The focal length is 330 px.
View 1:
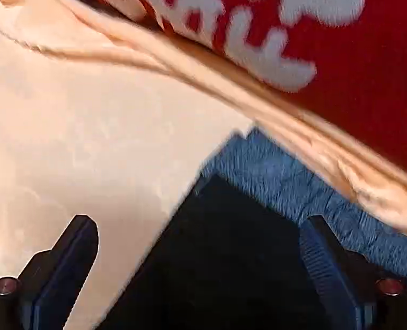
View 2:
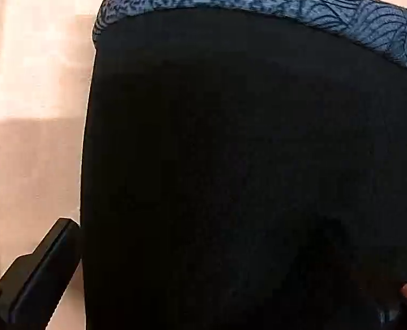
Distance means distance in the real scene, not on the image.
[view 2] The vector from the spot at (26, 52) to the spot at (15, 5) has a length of 3.0 centimetres.
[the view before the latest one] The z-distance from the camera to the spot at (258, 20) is 17.3 centimetres.
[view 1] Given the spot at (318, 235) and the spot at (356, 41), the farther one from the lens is the spot at (356, 41).
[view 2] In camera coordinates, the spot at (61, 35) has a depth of 16.2 centimetres.
